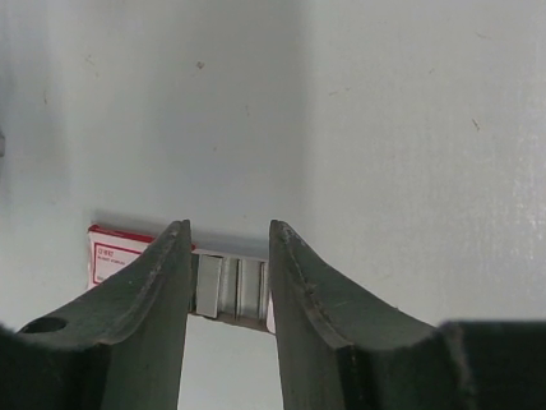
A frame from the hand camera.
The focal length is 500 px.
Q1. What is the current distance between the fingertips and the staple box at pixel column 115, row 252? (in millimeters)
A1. 166 mm

